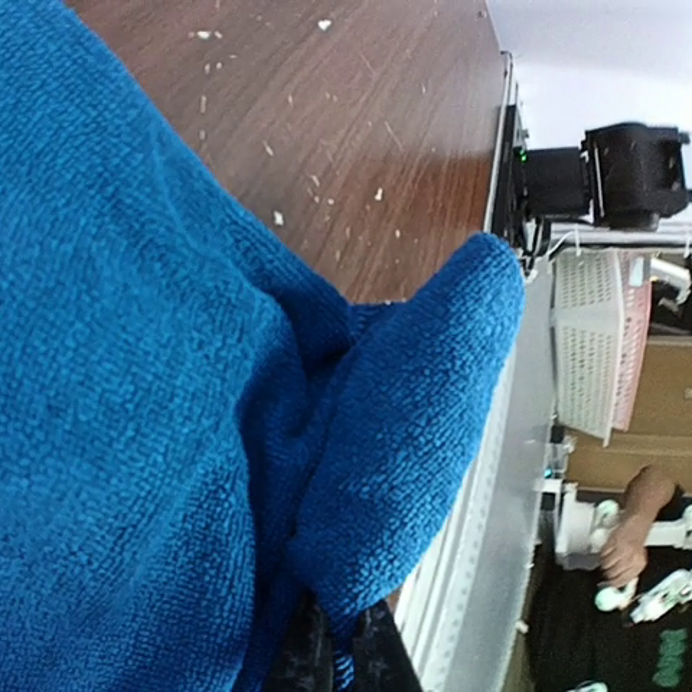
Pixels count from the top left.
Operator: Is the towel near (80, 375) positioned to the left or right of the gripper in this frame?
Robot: left
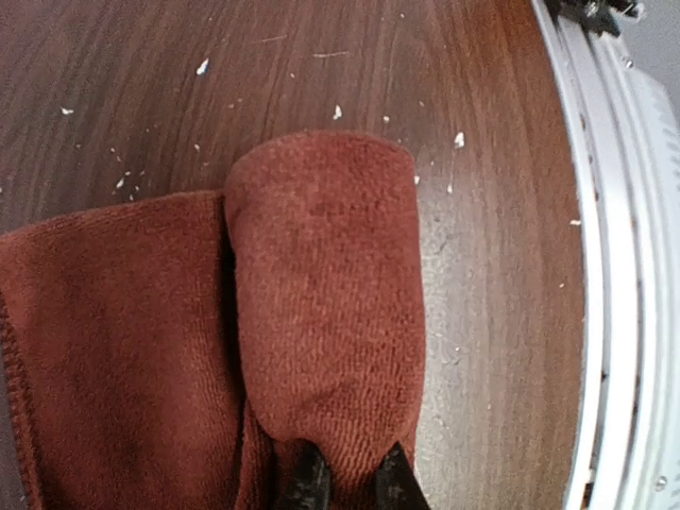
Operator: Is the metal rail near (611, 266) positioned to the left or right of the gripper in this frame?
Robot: right
